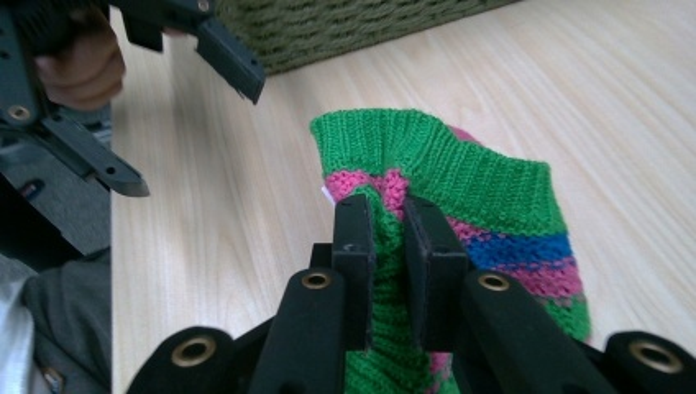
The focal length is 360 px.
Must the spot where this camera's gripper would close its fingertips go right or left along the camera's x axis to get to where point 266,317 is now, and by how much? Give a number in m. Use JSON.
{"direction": "left", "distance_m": 0.053}

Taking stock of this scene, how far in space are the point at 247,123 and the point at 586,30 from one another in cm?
27.0

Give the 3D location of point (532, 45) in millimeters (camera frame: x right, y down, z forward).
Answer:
(142, -117, 273)

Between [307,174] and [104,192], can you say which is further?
[104,192]

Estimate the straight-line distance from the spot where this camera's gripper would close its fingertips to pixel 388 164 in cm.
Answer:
2.1

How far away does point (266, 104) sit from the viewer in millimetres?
273

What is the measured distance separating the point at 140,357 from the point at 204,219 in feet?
0.274

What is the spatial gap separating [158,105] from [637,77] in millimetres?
355

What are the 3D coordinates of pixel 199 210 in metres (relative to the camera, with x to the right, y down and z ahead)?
(-0.096, 0.009, 0.231)

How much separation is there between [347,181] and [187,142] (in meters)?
0.191

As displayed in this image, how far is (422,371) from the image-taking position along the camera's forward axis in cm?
9.7

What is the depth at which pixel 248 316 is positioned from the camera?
19.4cm

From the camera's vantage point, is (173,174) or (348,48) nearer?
(173,174)

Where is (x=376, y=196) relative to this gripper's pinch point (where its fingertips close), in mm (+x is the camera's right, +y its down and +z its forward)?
(0, -7, 1)

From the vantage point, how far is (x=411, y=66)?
0.903ft

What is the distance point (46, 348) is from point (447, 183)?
0.336 m

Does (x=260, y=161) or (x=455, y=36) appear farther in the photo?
(x=455, y=36)

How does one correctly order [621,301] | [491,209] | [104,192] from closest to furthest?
[491,209], [621,301], [104,192]

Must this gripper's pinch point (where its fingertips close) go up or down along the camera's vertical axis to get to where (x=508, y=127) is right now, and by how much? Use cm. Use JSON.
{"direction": "up", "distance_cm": 5.3}

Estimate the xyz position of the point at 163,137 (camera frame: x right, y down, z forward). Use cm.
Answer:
(-13.9, -4.5, 26.8)

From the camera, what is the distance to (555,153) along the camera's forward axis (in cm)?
22.3

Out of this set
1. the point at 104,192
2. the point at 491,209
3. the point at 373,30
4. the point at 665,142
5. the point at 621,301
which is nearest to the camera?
the point at 491,209

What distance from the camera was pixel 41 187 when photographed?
1.080 metres

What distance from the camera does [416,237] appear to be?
83mm

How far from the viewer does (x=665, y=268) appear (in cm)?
18.3

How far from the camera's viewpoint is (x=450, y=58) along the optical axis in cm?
27.5

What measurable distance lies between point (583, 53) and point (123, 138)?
35.1 centimetres
